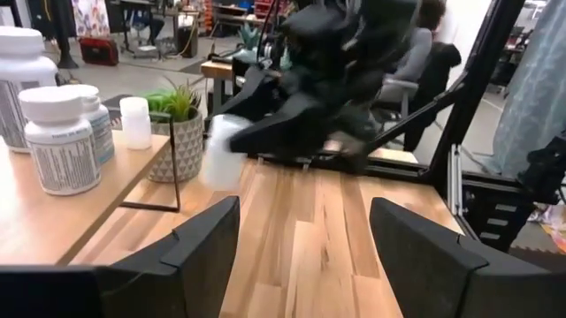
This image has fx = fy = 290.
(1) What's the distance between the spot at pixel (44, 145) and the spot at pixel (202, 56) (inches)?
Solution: Approx. 218.8 inches
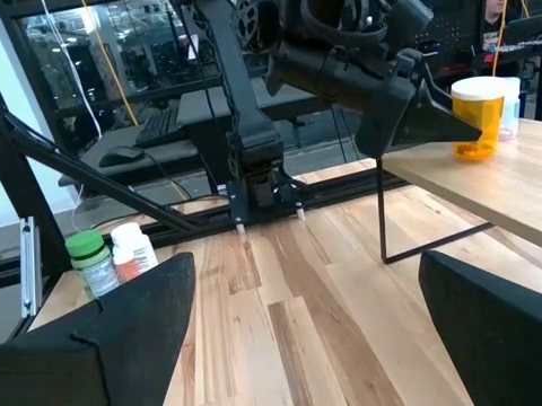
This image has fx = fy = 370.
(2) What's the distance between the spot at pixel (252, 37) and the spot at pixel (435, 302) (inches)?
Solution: Approx. 14.3 inches
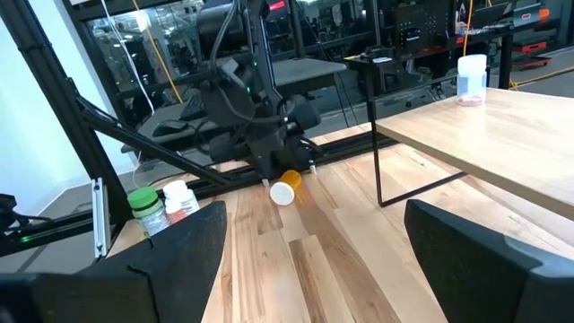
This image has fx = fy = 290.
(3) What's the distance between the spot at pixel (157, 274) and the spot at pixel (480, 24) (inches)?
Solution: Approx. 111.5 inches
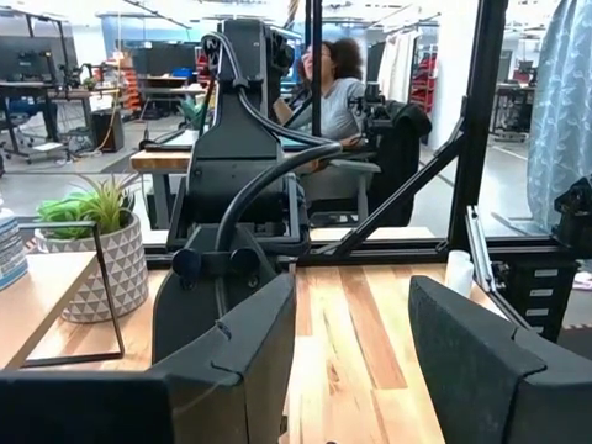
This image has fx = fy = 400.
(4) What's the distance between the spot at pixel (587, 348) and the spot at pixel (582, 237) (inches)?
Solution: Approx. 58.5 inches
